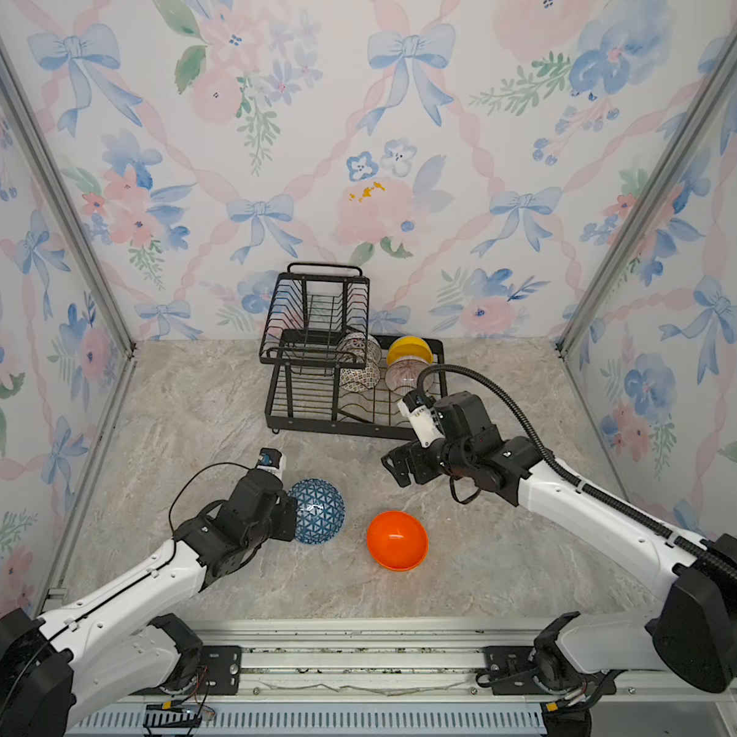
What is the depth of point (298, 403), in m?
1.110
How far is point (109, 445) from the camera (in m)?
1.053
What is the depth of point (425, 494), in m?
0.961
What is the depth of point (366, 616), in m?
0.809
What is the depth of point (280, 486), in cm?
66.2
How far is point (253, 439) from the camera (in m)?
1.045
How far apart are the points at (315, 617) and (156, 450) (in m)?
0.494
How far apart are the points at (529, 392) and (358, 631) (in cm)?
69.7
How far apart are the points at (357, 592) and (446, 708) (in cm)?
22.0
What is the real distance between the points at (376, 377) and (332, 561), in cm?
43.3
